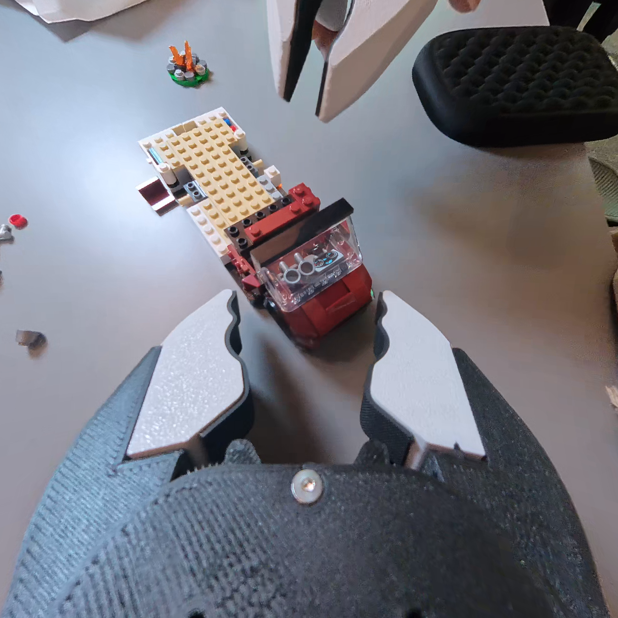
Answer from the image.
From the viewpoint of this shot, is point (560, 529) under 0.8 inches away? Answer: Nope
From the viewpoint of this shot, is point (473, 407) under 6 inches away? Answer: Yep
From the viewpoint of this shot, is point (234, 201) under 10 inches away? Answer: Yep
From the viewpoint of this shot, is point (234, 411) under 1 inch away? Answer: Nope
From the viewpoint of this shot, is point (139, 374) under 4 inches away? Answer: Yep
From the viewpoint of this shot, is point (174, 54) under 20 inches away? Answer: Yep
